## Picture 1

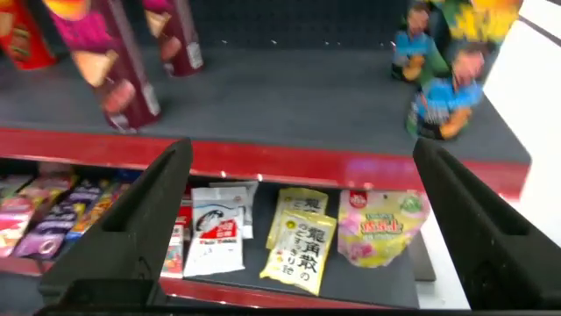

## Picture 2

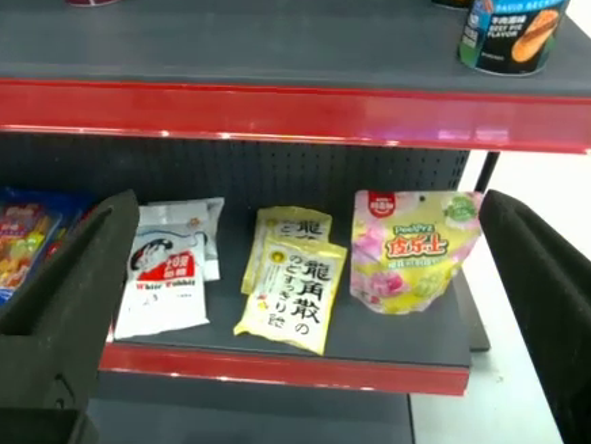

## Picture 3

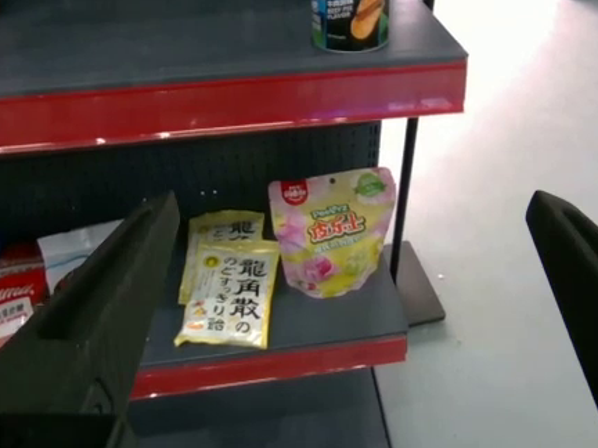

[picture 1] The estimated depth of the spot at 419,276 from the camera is 114 cm.
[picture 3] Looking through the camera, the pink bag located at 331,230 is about 64 cm away.
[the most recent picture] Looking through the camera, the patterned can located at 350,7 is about 34 cm away.
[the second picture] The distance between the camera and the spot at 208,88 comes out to 33 cm.
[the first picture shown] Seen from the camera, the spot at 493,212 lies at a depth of 9 cm.
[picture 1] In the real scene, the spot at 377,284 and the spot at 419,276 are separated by 63 cm, point to point.
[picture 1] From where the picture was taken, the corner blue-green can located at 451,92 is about 29 cm away.
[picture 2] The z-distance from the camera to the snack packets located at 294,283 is 70 cm.
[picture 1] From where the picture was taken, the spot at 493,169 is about 31 cm away.
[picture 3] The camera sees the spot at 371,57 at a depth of 36 cm.
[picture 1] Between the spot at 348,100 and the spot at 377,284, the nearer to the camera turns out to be the spot at 348,100.
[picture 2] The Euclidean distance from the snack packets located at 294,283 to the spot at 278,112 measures 41 cm.
